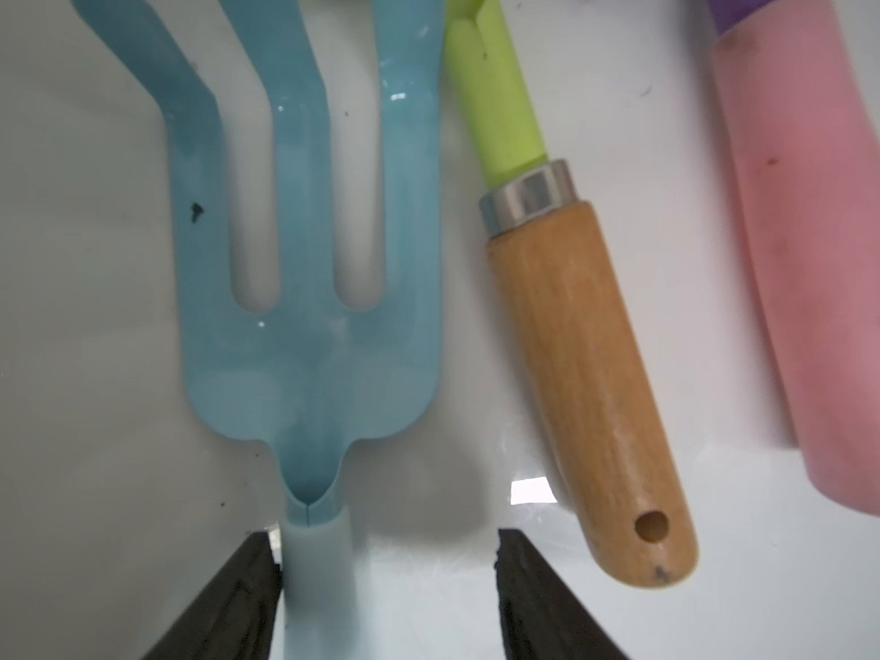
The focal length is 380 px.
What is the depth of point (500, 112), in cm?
7.7
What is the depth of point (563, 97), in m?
0.088
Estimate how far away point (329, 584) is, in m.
0.098
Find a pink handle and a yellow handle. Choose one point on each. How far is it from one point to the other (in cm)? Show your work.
Pink handle: pixel (832, 240), depth ≈ 7.4 cm
Yellow handle: pixel (551, 263), depth ≈ 7.5 cm
Gap in the image plane ≈ 5.5 cm
Depth gap = 7.5 − 7.4 = 0.1 cm
Total distance = √(gap in the image plane² + depth gap²) = √(5.5² + 0.1²) = 5.5 cm
